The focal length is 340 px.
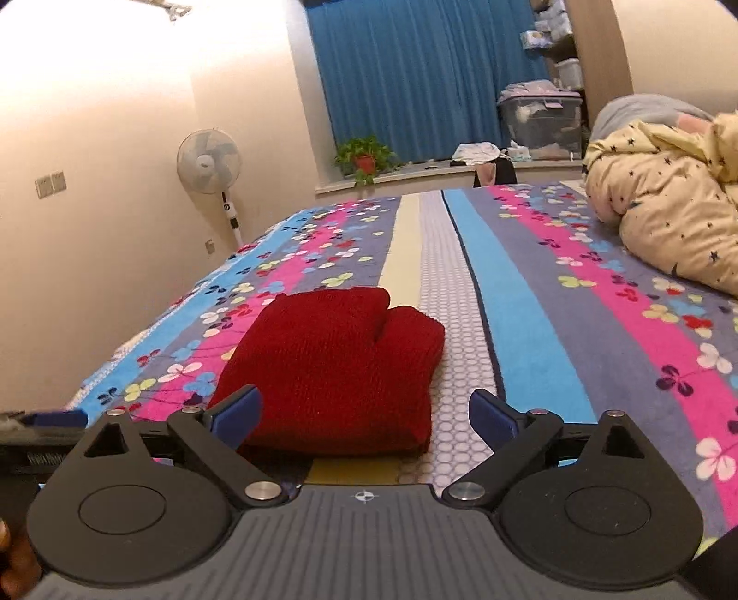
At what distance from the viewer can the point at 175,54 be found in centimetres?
169.0

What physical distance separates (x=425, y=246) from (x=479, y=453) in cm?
69.8

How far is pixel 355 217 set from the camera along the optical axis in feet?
4.62

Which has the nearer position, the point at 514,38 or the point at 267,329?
the point at 267,329

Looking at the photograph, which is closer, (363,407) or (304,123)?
(363,407)

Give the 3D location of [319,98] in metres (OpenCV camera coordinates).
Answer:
(-0.353, -1.645, 2.340)

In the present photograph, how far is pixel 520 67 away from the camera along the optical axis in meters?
2.11

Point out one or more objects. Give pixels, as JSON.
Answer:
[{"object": "wall", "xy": [92, 115]}]

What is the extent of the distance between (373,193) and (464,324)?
5.992 feet

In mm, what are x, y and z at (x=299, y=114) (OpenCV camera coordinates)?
(-428, -1280, 2004)

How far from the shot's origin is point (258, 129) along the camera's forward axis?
2.06 meters

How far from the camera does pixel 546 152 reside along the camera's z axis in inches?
74.97

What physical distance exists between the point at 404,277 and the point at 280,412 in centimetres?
50.2

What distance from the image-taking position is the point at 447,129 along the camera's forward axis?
8.019 feet

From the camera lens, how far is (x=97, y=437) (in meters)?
0.06

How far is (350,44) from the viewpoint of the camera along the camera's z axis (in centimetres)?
222.9

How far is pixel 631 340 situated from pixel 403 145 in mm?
2586

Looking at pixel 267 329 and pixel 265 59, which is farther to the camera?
pixel 265 59
